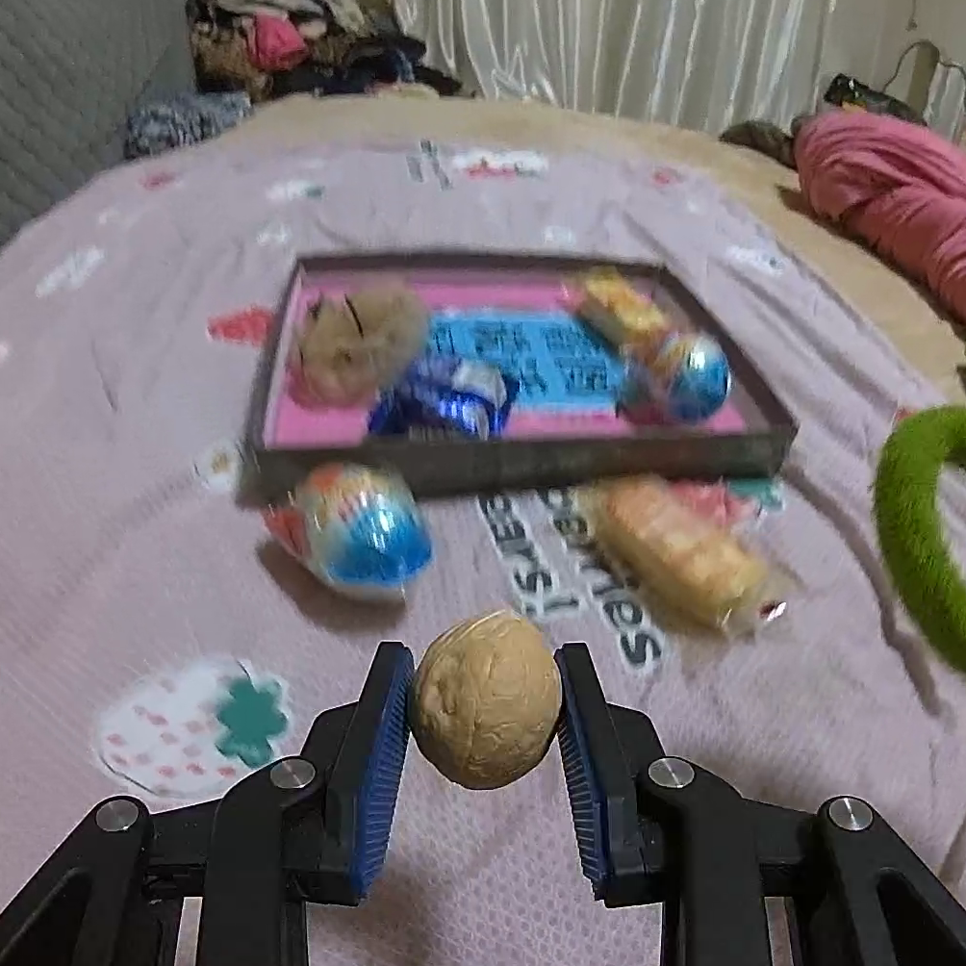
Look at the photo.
The packaged yellow cake lies, in relation to the blue wrapper, on the right side of it in the image.
If the yellow snack were picked up and set down at the brown fuzzy toy, it would have traveled across the image to the left.
If the robot picked up the tan walnut, it would carry it to the packaged yellow cake by moving it to the right in the frame.
Carrying the blue wrapper to the blue foil ball means a horizontal move to the right in the frame.
toward the yellow snack, the camera-relative depth direction for the tan walnut: farther
In the image, the packaged yellow cake is, relative to the shallow grey tray at (498, 464), on the right.
